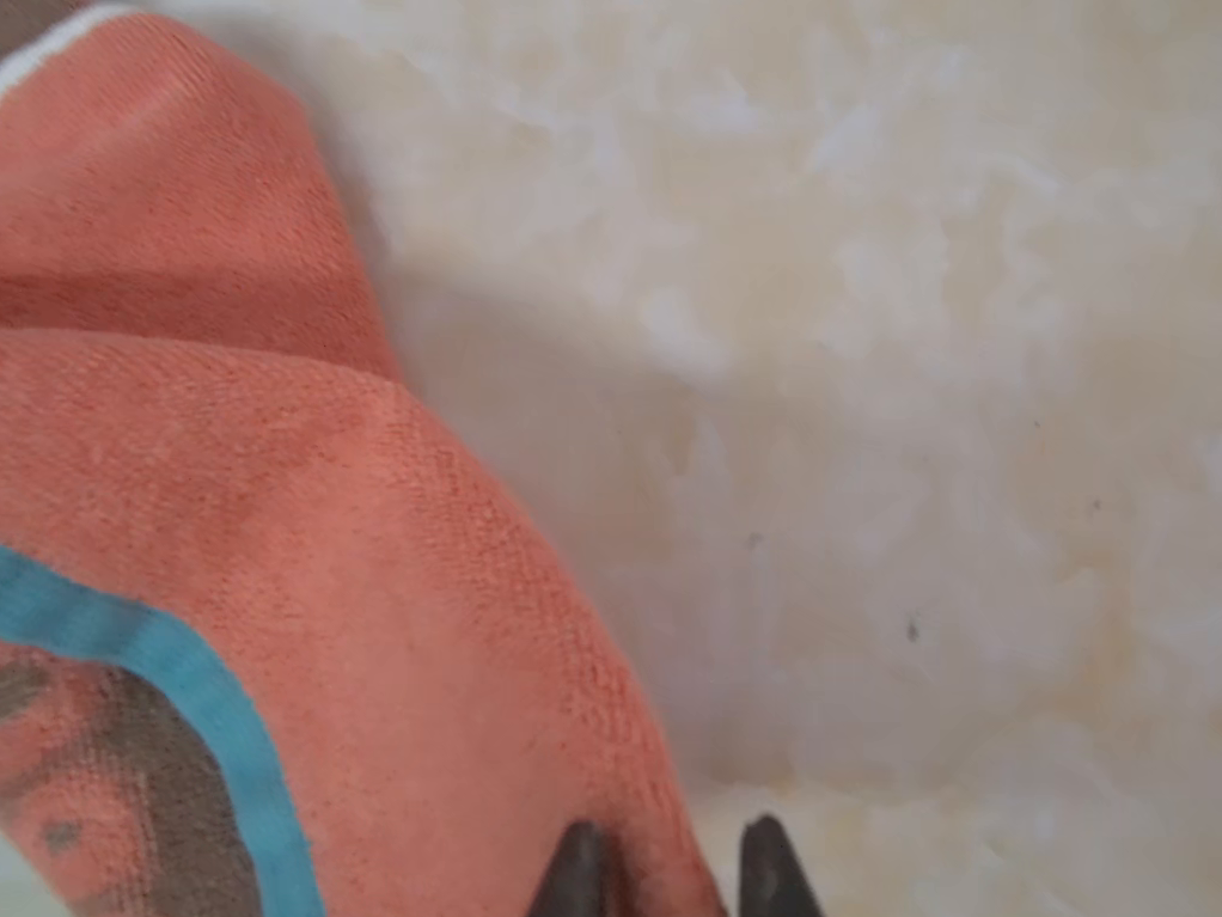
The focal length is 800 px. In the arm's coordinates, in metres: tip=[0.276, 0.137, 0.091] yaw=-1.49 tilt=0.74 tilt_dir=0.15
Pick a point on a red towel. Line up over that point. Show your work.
Red towel: at (171, 434)
Where the gripper would land: (657, 866)
Gap right in the picture ≈ -0.083 m
Gap up in the picture ≈ 0.056 m
Picture right, in the arm's axes = (cos(yaw), sin(yaw)) = (cos(-1.49), sin(-1.49)) = (0.081, -0.997)
Picture up, in the arm's axes = (-sin(yaw), cos(yaw)) = (0.997, 0.081)
Move = gap right × picture right + gap up × picture up = -0.083 × (0.081, -0.997) + 0.056 × (0.997, 0.081) = (0.049, 0.087) m
Target = tip + move = (0.276, 0.137) + (0.049, 0.087) = (0.325, 0.224) m
Distance to move = √(0.049² + 0.087²) = 0.100 m
Lined up to begin with (within 0.02 m)? 0.100 ≥ 0.02, so no
